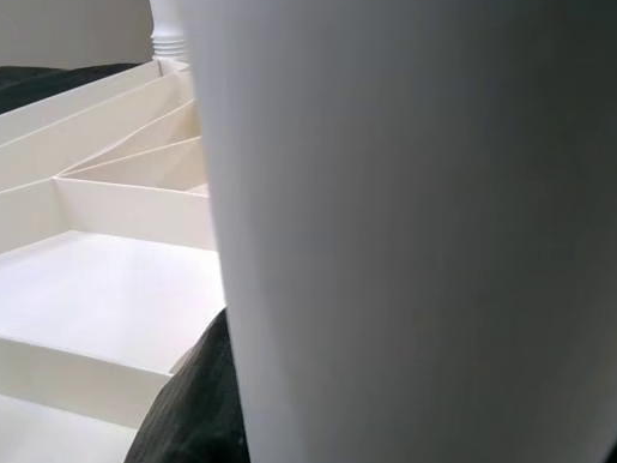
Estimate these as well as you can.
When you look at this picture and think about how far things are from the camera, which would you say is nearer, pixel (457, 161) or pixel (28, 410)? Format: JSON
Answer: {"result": "pixel (457, 161)"}
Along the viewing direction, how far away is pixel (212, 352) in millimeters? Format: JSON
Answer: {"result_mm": 71}
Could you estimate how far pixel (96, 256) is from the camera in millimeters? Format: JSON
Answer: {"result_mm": 279}
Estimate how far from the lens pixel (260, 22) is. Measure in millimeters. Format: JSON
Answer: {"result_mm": 45}
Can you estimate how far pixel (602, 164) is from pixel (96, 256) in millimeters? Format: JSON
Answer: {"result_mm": 278}
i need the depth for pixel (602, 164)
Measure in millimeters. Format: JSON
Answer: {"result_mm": 43}
